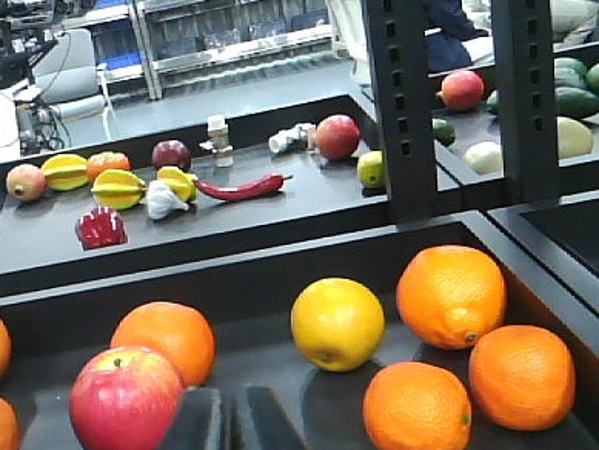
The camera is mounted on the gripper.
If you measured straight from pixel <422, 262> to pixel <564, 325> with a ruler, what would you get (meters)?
approx. 0.147 meters

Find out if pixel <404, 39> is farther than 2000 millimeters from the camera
no

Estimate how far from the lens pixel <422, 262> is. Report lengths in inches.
approx. 27.8 inches

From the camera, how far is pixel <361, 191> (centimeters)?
approx. 121.3 centimeters

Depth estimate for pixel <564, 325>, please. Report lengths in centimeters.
approx. 59.4 centimeters

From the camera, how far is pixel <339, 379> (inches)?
approx. 27.4 inches

